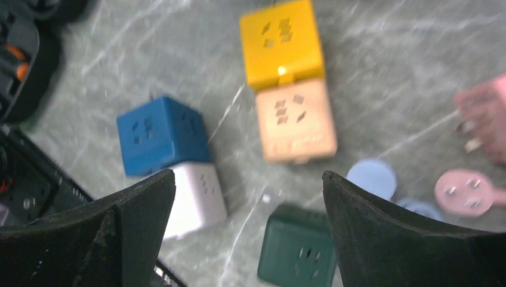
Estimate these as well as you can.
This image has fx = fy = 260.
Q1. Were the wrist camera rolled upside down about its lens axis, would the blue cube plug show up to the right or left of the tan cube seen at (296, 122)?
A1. right

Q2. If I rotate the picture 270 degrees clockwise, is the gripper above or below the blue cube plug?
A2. above

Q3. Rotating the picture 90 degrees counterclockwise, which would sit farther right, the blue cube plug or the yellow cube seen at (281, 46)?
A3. the blue cube plug

